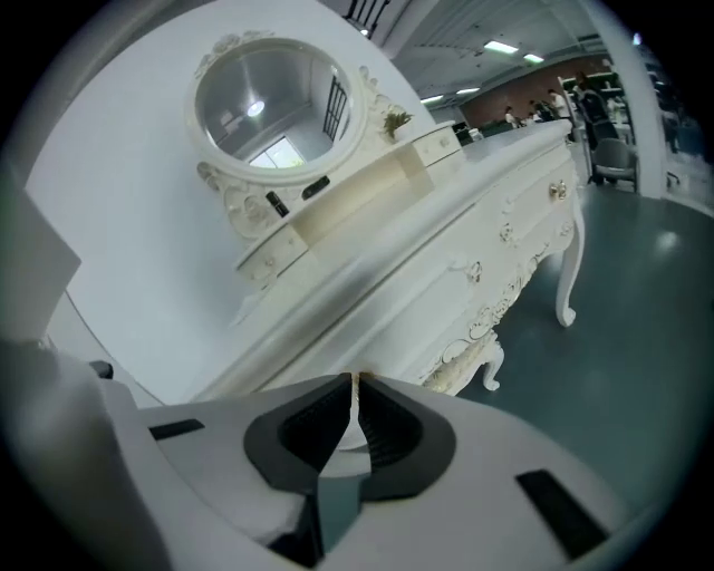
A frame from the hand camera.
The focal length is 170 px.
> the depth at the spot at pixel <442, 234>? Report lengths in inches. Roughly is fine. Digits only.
6
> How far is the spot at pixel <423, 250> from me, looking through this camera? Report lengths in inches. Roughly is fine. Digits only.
6
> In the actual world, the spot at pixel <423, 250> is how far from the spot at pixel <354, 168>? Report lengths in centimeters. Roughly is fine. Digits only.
33
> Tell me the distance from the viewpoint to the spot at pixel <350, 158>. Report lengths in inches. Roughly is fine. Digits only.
17
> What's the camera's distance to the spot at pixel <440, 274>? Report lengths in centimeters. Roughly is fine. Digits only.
16
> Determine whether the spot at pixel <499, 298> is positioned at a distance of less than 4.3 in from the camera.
No
